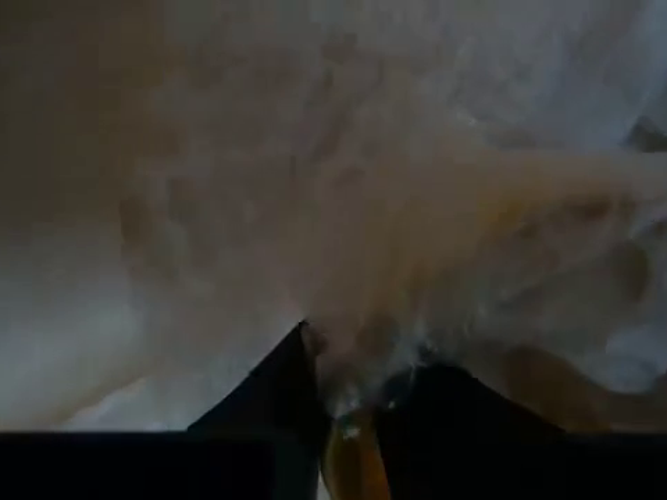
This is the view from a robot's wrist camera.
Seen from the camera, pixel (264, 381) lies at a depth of 0.067m.
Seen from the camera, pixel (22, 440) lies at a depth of 0.032m.
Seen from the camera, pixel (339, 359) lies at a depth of 0.080m.
